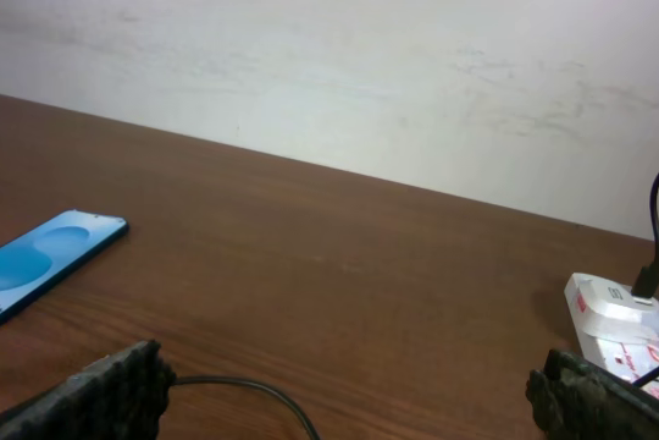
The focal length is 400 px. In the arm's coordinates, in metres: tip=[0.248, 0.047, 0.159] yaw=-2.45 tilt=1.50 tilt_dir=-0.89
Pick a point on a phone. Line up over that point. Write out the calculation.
Phone: pixel (23, 268)
Going straight down, the gripper lands: below the image
Error right in the image ~ -0.269 m
Error up in the image ~ 0.206 m
Image right, in the arm's axes = (cos(yaw), sin(yaw)) = (cos(-2.45), sin(-2.45)) = (-0.770, -0.638)
Image up, in the arm's axes = (-sin(yaw), cos(yaw)) = (0.638, -0.770)
Move = error right * image right + error up * image up = -0.269 * (-0.770, -0.638) + 0.206 * (0.638, -0.770) = (0.339, 0.013) m
New position = tip + move = (0.248, 0.047) + (0.339, 0.013) = (0.587, 0.060) m
Length of the move = sqrt(0.339**2 + 0.013**2) = 0.339 m
Lined up already (within 0.02 m)? 0.339 >= 0.02, so no
